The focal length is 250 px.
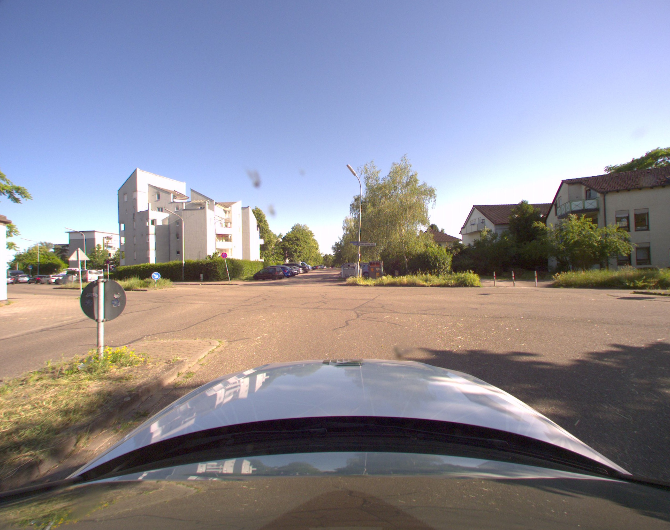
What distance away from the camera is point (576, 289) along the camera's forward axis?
43.3ft

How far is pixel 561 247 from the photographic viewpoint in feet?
65.5

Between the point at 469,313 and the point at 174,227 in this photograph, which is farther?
the point at 174,227

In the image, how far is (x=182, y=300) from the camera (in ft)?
43.6

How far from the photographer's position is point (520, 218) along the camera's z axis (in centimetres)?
3379

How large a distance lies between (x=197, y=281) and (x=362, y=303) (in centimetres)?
2834

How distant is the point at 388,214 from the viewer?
23.8 m

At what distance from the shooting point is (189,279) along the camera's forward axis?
32166 mm

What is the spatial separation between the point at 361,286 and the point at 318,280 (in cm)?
733

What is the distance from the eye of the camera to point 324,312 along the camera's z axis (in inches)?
321

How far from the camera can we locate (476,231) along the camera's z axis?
134 feet

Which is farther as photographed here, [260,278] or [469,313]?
[260,278]

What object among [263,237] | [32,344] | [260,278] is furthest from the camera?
[263,237]

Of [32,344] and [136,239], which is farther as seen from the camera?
[136,239]

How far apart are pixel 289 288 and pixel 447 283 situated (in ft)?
36.3

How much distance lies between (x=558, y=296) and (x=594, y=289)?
4685mm

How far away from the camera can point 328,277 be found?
1117 inches

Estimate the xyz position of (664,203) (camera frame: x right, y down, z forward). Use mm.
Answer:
(26008, -4755, 20059)

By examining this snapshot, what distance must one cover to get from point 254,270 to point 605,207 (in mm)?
41940

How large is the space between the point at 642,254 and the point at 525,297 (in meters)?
20.8

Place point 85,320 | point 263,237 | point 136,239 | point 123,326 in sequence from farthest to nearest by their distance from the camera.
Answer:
1. point 263,237
2. point 136,239
3. point 85,320
4. point 123,326

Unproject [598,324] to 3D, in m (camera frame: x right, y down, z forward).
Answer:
(6.03, 1.39, 5.84)

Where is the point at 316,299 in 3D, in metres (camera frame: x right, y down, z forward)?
(-1.07, 1.63, 11.43)
